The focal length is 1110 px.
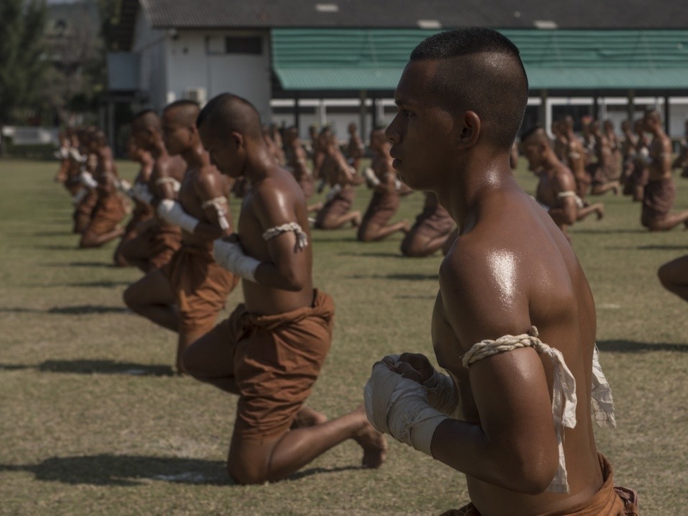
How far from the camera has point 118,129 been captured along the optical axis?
56.6 meters

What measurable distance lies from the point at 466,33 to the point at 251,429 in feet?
10.5

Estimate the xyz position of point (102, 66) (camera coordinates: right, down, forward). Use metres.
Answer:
(-15.09, -11.98, 69.68)

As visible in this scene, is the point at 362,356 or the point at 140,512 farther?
the point at 362,356

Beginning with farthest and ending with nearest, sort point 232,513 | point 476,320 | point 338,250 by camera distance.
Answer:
point 338,250
point 232,513
point 476,320

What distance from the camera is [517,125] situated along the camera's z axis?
257cm

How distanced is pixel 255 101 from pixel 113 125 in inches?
394

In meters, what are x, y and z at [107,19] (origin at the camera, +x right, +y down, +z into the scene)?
(-13.98, -14.07, 65.74)

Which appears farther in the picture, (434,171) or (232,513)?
(232,513)

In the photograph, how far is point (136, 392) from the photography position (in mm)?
7548

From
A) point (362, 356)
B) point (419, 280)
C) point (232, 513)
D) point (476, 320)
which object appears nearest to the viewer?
point (476, 320)

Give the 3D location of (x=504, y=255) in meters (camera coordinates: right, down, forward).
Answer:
(0.34, -0.01, 2.33)

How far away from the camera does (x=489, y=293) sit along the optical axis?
89.9 inches

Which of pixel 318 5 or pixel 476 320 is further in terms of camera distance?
pixel 318 5

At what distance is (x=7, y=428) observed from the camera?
6644 millimetres

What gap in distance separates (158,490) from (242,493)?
1.47ft

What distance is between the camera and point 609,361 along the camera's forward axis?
8040 millimetres

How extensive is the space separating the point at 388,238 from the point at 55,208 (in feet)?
35.4

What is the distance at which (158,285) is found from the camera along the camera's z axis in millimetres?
8239

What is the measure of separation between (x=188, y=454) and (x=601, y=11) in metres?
48.1

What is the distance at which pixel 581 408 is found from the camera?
2.54 m

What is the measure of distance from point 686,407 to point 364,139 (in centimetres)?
3934

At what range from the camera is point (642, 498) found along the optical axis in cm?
515
